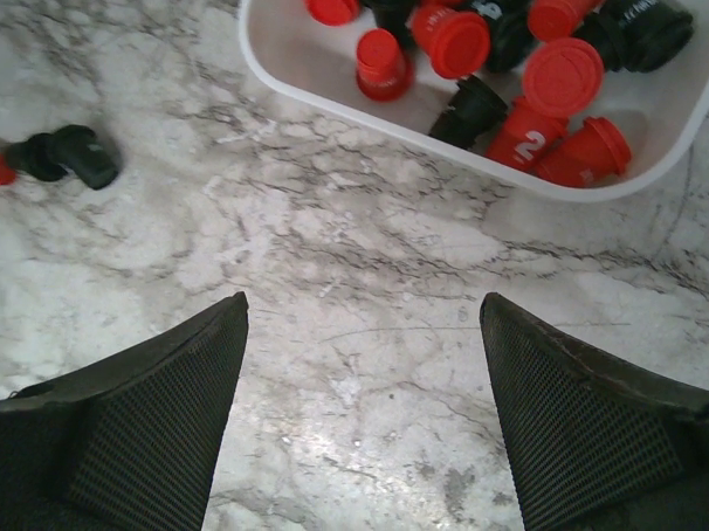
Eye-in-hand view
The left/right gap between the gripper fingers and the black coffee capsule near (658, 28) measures one hundred fifty-five millimetres to the right.
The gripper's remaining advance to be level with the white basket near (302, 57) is two hundred nineteen millimetres.
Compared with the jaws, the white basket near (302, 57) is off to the left.
